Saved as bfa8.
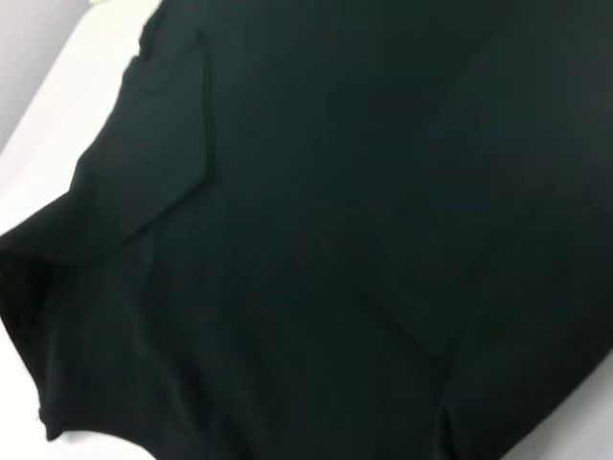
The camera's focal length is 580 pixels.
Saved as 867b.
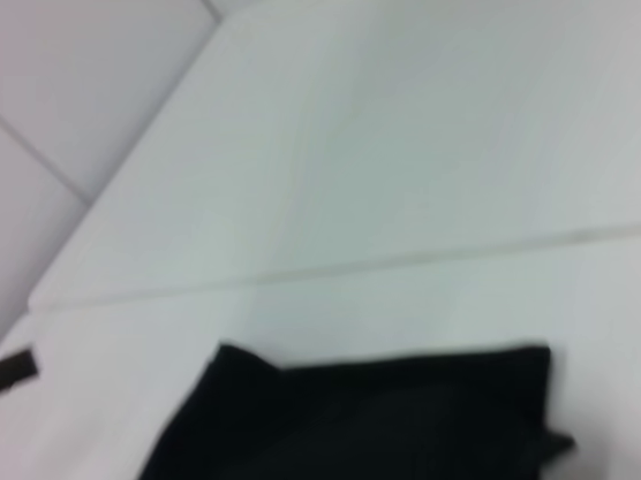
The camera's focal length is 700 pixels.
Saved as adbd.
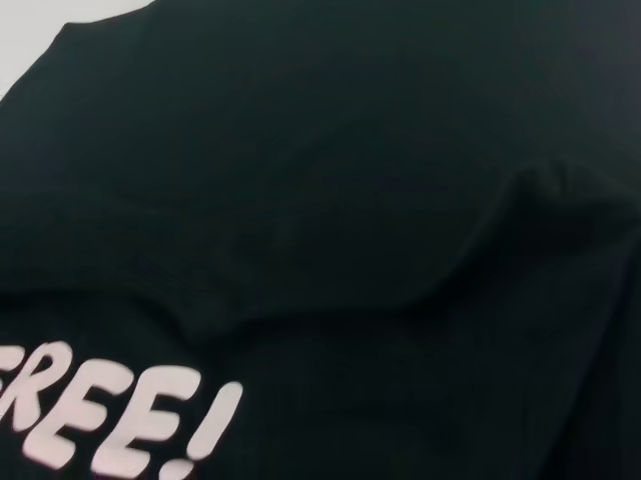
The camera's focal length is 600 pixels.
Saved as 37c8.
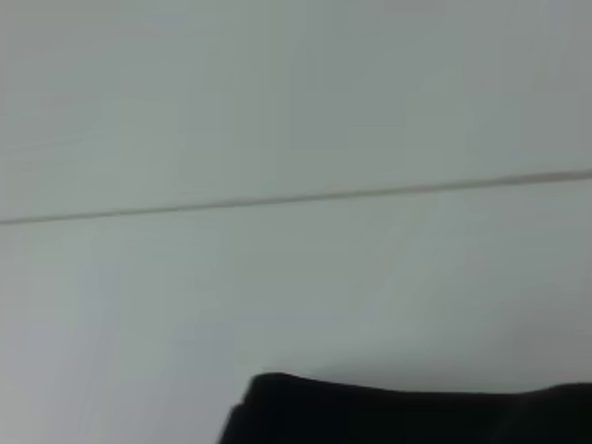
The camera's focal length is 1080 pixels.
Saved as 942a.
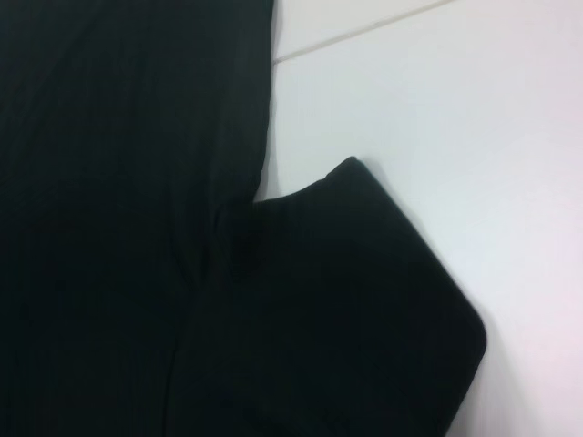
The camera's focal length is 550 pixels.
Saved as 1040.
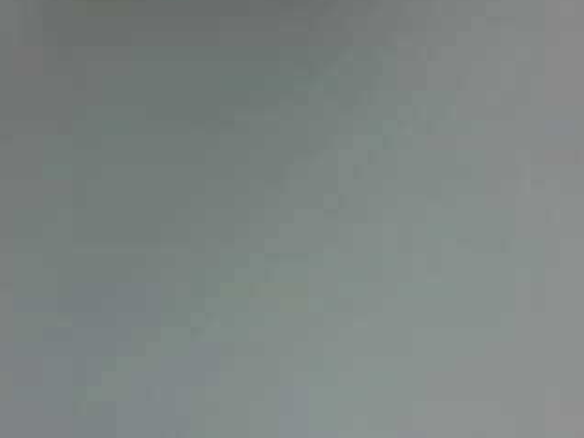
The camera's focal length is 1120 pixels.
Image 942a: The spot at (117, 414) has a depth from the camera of 29.1 cm.
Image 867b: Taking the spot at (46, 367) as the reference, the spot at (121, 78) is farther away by 31.5 cm.
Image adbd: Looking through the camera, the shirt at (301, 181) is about 33.9 cm away.
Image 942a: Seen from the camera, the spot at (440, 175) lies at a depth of 26.8 cm.
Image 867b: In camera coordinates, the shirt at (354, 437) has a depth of 39.2 cm.
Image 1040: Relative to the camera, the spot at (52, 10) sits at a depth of 84.1 cm.
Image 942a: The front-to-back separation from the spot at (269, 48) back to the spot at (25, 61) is 11.8 cm.
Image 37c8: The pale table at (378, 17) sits 50.2 cm from the camera.
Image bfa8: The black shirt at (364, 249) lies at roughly 28.7 cm from the camera.
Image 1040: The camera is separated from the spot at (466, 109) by 61.9 cm.
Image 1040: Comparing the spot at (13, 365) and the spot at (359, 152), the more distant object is the spot at (359, 152).
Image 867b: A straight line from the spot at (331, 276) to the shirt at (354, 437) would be 15.4 cm long.
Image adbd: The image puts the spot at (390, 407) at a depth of 23.7 cm.
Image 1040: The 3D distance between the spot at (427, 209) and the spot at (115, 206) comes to 16.0 cm.
